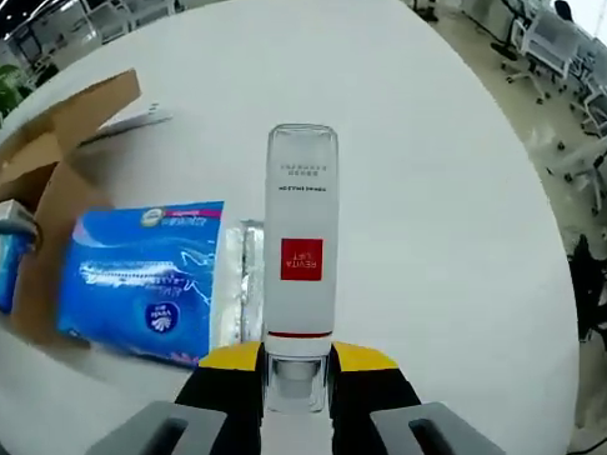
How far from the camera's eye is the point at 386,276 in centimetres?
19.1

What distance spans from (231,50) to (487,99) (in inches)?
16.52

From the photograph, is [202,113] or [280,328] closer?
[280,328]

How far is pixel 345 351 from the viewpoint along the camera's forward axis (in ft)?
0.314

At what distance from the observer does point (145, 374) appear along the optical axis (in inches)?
6.42

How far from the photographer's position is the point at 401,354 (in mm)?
165

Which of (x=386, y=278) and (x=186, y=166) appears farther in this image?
(x=186, y=166)

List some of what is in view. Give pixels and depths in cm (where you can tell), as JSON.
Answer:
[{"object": "shoe box", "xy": [56, 158]}, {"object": "red label", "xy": [301, 246], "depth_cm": 9.3}, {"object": "soft blue pack", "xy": [145, 278], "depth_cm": 12.2}, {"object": "round table", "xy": [431, 171], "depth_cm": 23.2}]

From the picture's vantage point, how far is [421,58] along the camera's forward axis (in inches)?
13.13

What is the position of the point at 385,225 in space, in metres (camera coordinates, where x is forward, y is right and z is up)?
(0.210, 0.067, 0.001)

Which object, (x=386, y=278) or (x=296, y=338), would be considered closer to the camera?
(x=296, y=338)

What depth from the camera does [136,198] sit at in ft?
0.778

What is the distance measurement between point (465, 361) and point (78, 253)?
0.295 m

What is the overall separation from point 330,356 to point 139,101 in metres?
0.434

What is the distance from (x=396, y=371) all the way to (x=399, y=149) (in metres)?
0.219

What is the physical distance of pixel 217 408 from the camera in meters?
0.059

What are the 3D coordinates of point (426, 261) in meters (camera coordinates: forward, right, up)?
(0.194, 0.099, -0.027)

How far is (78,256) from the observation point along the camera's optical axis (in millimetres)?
131
